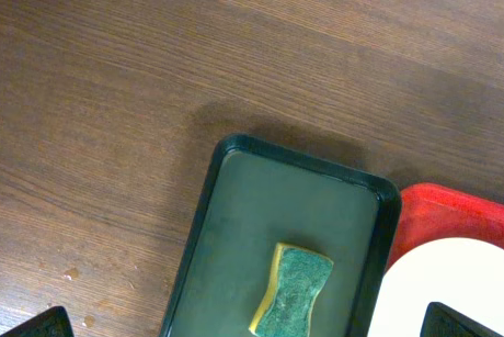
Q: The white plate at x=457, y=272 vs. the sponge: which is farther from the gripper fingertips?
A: the white plate
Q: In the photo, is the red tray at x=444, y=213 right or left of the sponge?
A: right
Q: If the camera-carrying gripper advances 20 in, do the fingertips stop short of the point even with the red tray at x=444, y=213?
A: no
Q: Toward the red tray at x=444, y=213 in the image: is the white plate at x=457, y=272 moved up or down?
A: up
